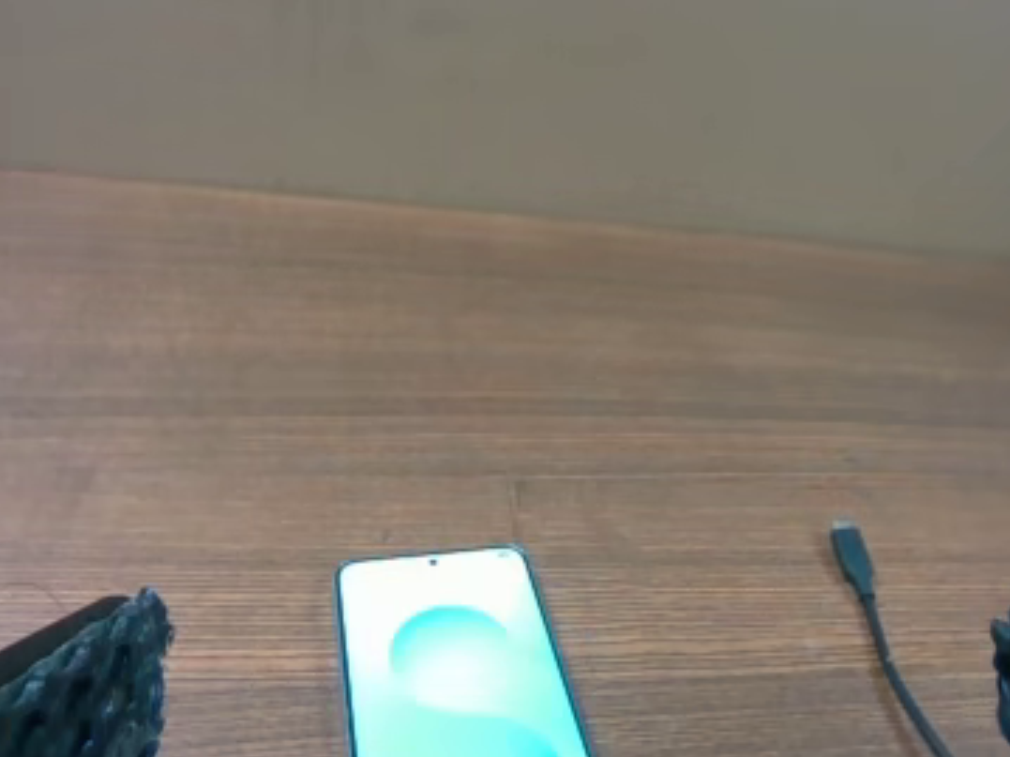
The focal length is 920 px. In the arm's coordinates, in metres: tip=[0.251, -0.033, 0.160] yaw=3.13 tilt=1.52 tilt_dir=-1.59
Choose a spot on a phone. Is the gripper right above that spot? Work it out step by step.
Phone: at (468, 747)
Going straight down, the gripper lands: below the picture
Error right in the picture ~ -0.008 m
Error up in the picture ~ 0.106 m
Picture right, in the arm's axes = (cos(yaw), sin(yaw)) = (cos(3.13), sin(3.13)) = (-1.000, 0.012)
Picture up, in the arm's axes = (-sin(yaw), cos(yaw)) = (-0.012, -1.000)
Move = error right * picture right + error up * picture up = -0.008 * (-1.000, 0.012) + 0.106 * (-0.012, -1.000) = (0.007, -0.106) m
Target = tip + move = (0.251, -0.033) + (0.007, -0.106) = (0.258, -0.139) m
Distance to move = sqrt(0.007**2 + (-0.106)**2) = 0.106 m
Lined up (within 0.02 m)? 0.106 >= 0.02, so no
